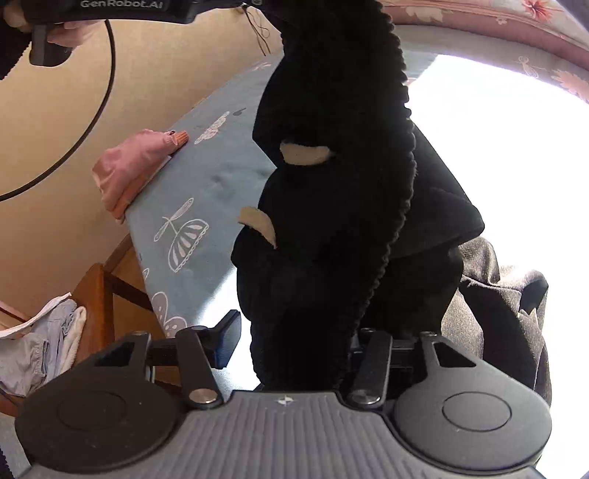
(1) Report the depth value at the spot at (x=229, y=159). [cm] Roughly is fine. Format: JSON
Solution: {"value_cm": 54}
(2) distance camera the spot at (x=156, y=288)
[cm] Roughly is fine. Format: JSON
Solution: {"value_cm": 44}
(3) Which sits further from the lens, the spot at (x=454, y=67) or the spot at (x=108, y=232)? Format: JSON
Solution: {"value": "spot at (x=108, y=232)"}
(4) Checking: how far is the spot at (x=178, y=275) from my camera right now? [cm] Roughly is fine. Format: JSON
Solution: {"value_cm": 42}
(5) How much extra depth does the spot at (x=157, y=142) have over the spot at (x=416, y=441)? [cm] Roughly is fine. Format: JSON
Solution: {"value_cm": 61}
